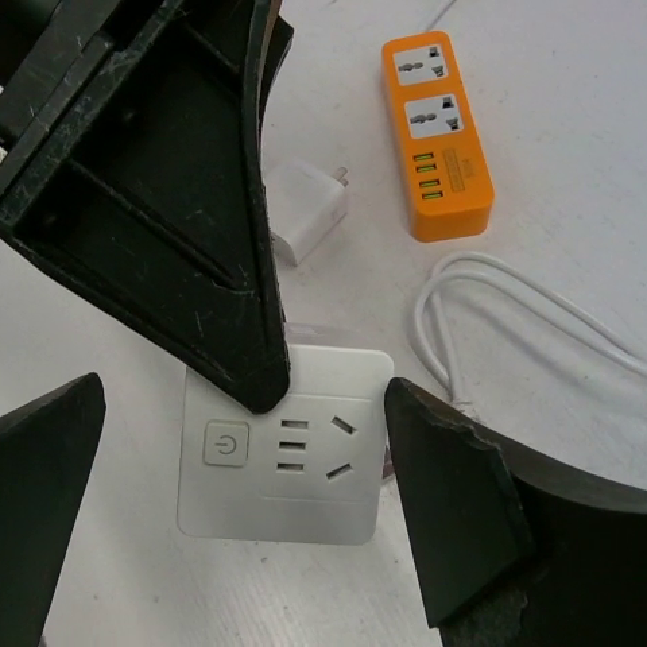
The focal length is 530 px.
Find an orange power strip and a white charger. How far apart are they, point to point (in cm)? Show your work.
Orange power strip: at (438, 134), depth ≈ 34.6 cm
White charger: at (306, 209), depth ≈ 34.5 cm
Difference in the image plane ≈ 10.1 cm
Depth difference = 34.6 - 34.5 = 0.1 cm
Total distance = √(difference in the image plane² + depth difference²) = √(10.1² + 0.1²) = 10.1 cm
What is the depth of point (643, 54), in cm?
37.4
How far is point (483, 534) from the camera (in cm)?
8.5
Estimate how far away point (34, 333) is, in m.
0.391
